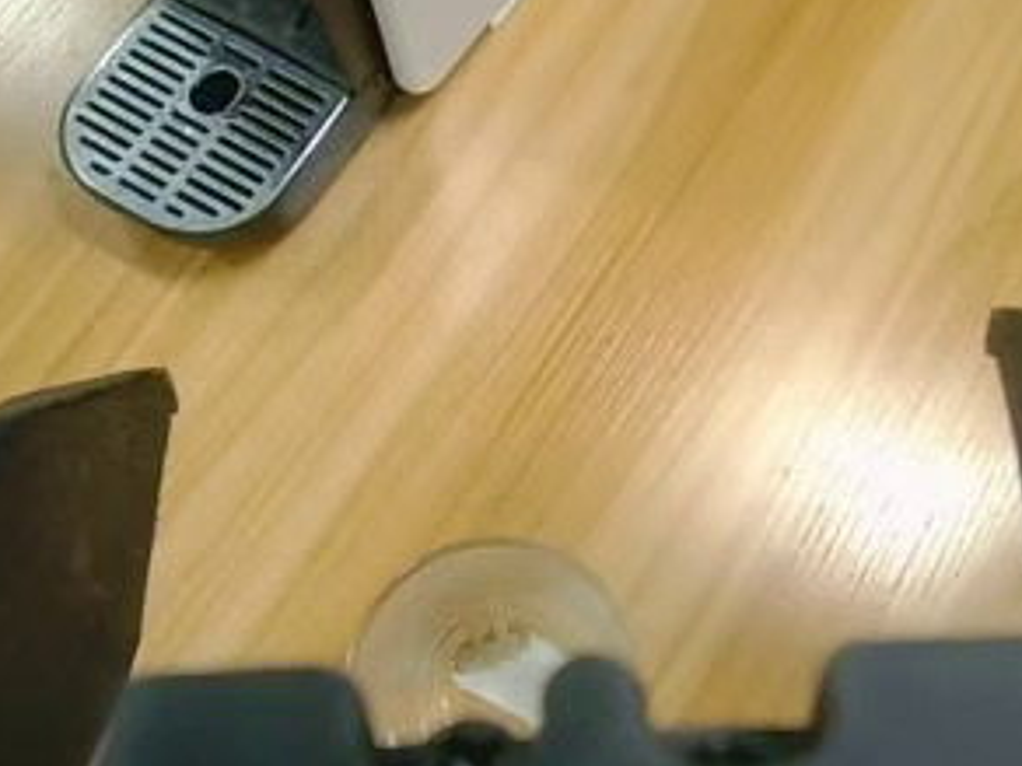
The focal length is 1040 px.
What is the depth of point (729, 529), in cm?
34.1
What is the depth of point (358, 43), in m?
0.341
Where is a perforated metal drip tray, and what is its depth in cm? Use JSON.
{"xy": [204, 134], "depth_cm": 35.3}
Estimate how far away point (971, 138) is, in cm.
37.9
